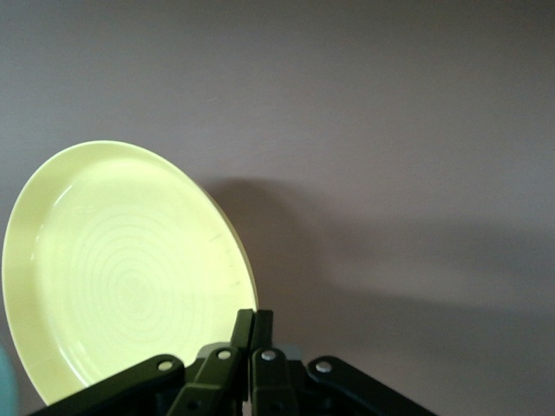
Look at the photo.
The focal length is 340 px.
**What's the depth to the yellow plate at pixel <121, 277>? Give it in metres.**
~0.208 m.

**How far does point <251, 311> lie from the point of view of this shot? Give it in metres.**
~0.154 m.

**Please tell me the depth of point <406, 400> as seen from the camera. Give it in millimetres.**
~94 mm.

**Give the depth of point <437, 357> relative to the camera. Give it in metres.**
~0.254 m.

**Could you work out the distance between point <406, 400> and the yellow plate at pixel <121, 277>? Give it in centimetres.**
~17.7 cm.

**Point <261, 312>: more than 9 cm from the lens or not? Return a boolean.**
True

